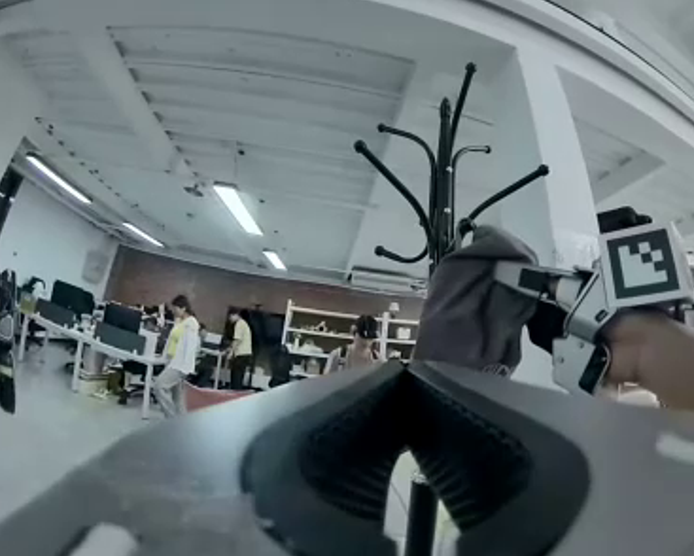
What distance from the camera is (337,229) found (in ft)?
11.88

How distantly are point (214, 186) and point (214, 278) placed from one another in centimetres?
284.7

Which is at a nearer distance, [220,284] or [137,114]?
[137,114]

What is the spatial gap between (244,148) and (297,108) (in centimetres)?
77.5

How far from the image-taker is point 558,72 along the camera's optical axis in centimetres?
80.0

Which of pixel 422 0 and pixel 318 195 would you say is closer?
pixel 422 0

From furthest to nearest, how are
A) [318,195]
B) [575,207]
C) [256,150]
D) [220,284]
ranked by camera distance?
1. [220,284]
2. [318,195]
3. [256,150]
4. [575,207]

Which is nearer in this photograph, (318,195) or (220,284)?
(318,195)

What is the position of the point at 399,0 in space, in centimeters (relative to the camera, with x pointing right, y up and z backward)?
(16.4, 104.1, -75.0)

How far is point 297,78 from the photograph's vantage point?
143.5 centimetres

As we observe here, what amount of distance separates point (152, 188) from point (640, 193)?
5402 mm

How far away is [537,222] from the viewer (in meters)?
0.70

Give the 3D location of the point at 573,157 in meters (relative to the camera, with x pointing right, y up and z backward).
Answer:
(0.738, 0.365, -0.693)

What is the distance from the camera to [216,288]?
468.1 centimetres

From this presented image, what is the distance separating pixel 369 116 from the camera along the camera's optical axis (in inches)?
65.37

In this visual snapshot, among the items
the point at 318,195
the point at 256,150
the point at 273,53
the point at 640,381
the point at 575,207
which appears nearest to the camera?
the point at 640,381

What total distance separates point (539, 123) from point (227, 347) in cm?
494.6

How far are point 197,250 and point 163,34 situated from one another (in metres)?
3.89

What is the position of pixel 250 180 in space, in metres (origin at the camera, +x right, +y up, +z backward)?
(-1.007, 0.953, -2.774)

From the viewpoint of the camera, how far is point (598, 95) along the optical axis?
0.83 m

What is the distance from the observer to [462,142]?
1.70m

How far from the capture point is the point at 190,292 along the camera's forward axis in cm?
461.2

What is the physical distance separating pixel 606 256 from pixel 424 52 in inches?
46.32
